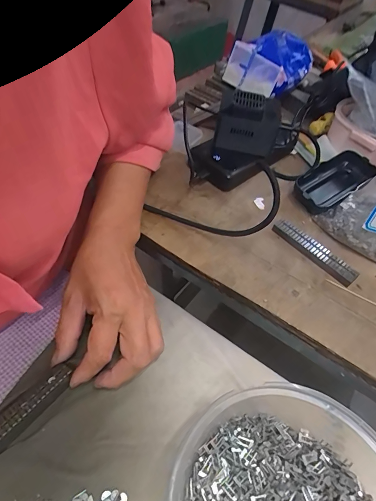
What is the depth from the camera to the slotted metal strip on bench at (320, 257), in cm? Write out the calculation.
Edge pixels: (276, 221), (353, 281)
Actual span parallel to the image plane ≈ 10.5 cm
Apparent span = √((353 - 276)² + (281 - 221)²) = 98 px
Focal length ≈ 330 px
Distance = focal length · actual span / apparent span = 330 · 10.5 / 98 = 35.4 cm
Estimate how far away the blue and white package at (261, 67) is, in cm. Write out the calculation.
Edge pixels: (227, 63), (312, 63)
Actual span parallel to the image plane ≈ 13.3 cm
Apparent span = 312 - 227 = 85 px
Distance = focal length · actual span / apparent span = 330 · 13.3 / 85 = 51.6 cm
